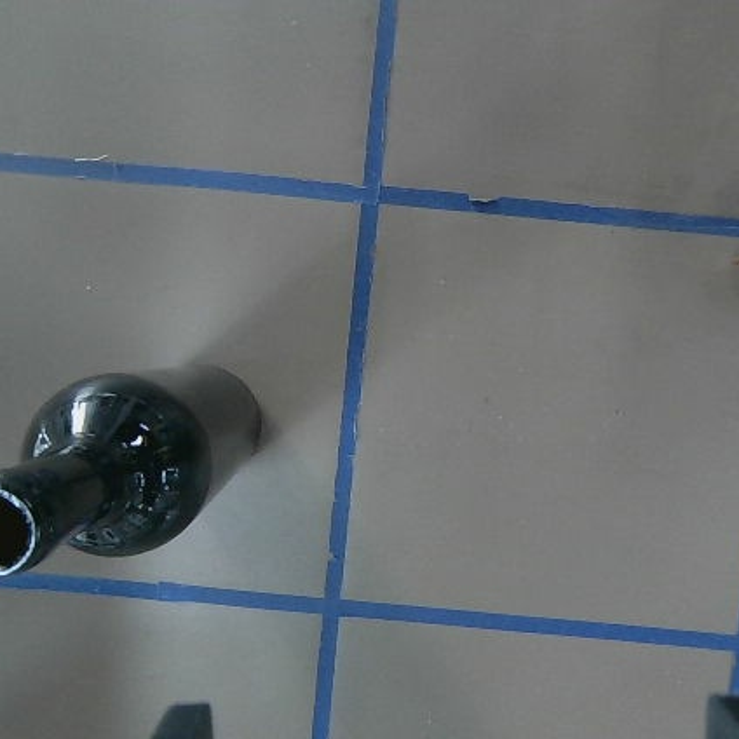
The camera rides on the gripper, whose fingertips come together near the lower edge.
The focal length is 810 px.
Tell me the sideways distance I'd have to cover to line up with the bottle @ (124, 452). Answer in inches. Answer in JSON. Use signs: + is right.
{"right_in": -4.3}
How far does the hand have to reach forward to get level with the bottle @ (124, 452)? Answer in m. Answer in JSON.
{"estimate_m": 0.133}
